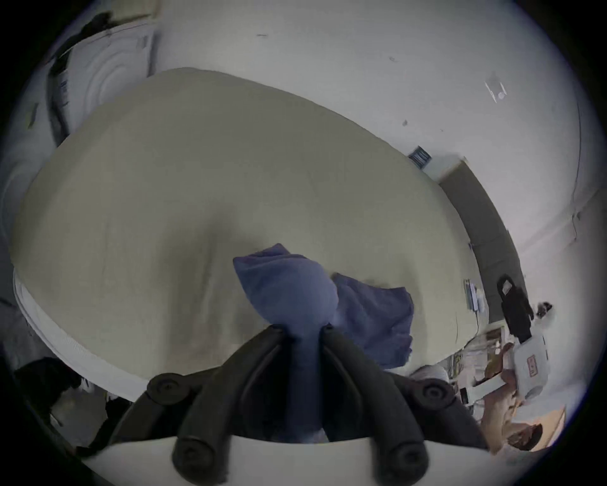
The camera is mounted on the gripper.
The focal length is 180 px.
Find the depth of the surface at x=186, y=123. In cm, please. 31.2
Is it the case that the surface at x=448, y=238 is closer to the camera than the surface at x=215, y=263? no
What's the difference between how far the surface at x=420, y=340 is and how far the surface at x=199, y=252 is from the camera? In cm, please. 11.6
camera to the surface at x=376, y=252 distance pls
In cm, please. 38.4
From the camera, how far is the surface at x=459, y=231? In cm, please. 78.9
